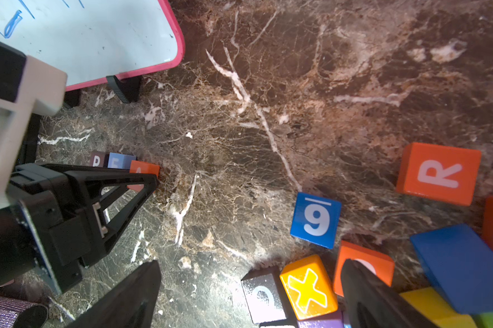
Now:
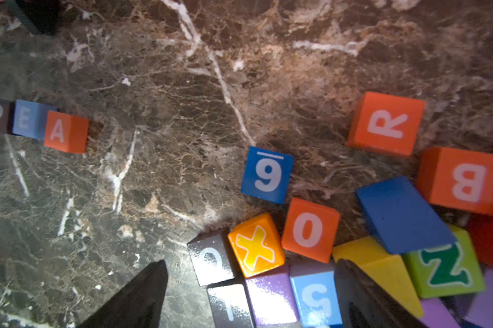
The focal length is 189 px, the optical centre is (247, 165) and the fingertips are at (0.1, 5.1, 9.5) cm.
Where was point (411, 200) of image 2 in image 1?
[477, 250]
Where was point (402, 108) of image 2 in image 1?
[455, 158]
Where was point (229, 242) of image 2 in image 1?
[281, 282]
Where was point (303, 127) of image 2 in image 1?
[349, 173]
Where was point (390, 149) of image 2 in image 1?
[445, 198]
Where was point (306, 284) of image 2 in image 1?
out of view
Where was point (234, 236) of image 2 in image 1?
[285, 277]
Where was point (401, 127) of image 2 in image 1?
[456, 177]
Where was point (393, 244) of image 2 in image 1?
[459, 300]
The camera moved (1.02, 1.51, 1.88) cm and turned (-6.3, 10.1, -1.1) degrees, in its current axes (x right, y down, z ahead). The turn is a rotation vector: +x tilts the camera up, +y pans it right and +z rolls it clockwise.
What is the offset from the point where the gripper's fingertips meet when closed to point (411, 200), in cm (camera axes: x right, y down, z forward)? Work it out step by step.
Match in image 1: (477, 250)
Lens distortion: small, but non-square pixels can throw off triangulation
Estimated depth ≈ 10.5 cm
Right of the camera ≈ 9.2 cm
Down from the camera ≈ 1.8 cm
Offset = (right, down, depth) − fingertips = (9.2, 1.8, 10.5) − (0.1, 5.1, 9.5) = (9.1, -3.3, 1.0) cm
Would closing now pinch that exact spot? no
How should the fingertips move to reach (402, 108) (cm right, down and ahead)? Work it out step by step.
Match in image 1: (455, 158)
Lens distortion: small, but non-square pixels can throw off triangulation
Estimated depth ≈ 10.4 cm
Right of the camera ≈ 8.6 cm
Down from the camera ≈ -3.0 cm
Offset = (right, down, depth) − fingertips = (8.6, -3.0, 10.4) − (0.1, 5.1, 9.5) = (8.5, -8.1, 0.9) cm
Would closing now pinch that exact spot? no
